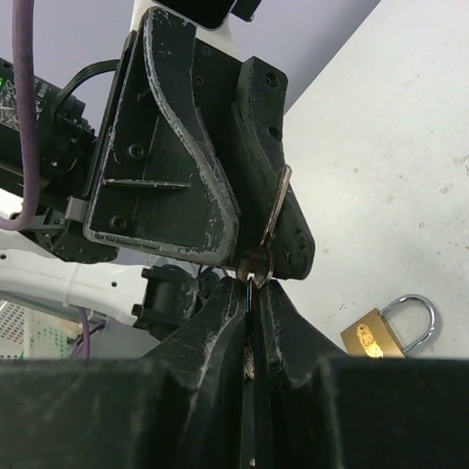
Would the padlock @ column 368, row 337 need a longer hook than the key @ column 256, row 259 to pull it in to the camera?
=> yes
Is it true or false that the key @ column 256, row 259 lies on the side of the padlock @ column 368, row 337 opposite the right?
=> true
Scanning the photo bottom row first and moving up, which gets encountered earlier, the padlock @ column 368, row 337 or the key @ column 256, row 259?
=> the padlock
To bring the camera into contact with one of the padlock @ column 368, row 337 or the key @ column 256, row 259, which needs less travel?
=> the key
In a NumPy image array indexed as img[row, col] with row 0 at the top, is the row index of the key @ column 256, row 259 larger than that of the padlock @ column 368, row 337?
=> no
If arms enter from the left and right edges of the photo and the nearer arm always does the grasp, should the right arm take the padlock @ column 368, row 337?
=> yes
